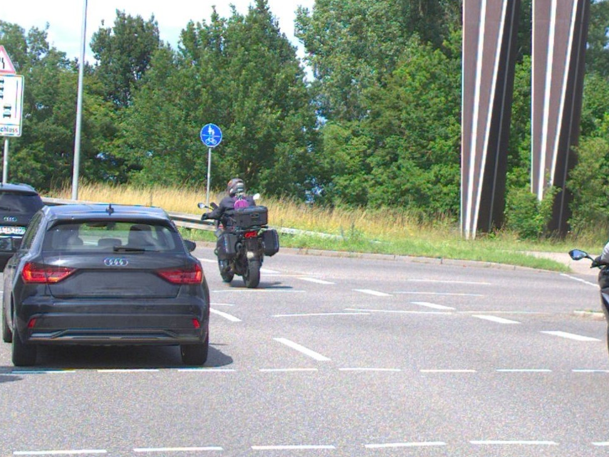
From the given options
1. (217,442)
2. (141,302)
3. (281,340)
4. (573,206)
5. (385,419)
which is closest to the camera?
(217,442)

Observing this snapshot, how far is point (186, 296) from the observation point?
18066 millimetres

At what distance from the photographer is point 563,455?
12.9 metres

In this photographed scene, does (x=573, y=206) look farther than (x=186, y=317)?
Yes

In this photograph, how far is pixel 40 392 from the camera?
1656 cm

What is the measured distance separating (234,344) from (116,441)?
8257 mm

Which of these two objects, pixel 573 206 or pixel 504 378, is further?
pixel 573 206

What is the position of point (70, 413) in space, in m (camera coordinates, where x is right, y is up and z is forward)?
(-1.65, -1.30, 15.14)

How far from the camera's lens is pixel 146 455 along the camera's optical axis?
12.8 m

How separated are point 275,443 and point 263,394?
9.79 feet

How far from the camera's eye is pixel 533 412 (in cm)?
1557

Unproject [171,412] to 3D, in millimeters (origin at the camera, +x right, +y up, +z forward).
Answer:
(-947, -1297, 15214)

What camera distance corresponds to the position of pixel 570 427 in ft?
47.6

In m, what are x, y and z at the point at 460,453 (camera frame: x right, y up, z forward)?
(0.94, -1.34, 12.87)

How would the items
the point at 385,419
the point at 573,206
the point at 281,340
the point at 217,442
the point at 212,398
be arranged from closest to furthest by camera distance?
the point at 217,442 → the point at 385,419 → the point at 212,398 → the point at 281,340 → the point at 573,206

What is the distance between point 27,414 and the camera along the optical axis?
49.4 feet

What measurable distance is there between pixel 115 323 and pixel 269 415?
3177mm

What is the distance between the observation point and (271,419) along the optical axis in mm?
14819

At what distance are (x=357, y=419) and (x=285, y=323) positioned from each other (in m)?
10.3

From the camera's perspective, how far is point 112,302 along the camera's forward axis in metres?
17.9

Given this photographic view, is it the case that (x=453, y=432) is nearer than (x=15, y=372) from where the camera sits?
Yes

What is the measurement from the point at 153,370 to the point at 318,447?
5335mm

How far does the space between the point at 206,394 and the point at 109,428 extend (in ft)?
8.15
